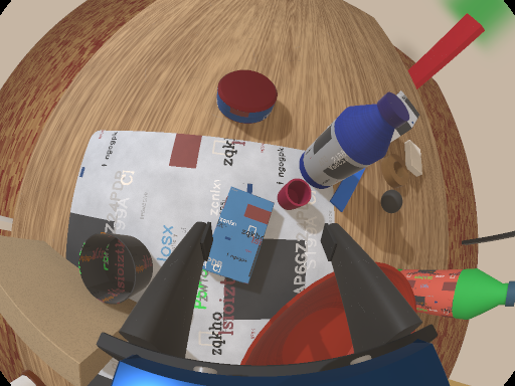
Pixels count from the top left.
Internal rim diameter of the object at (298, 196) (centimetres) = 2.8
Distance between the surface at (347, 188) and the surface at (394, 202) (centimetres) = 8.3
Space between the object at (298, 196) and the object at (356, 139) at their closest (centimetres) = 2.1
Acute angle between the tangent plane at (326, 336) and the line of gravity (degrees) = 90
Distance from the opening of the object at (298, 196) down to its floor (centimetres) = 3.2
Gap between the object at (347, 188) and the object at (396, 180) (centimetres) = 4.3
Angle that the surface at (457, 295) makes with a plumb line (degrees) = 0
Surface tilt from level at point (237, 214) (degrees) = 0
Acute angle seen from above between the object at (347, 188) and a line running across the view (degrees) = 51
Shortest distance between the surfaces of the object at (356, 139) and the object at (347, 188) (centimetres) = 0.9
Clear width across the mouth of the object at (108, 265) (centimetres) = 6.9
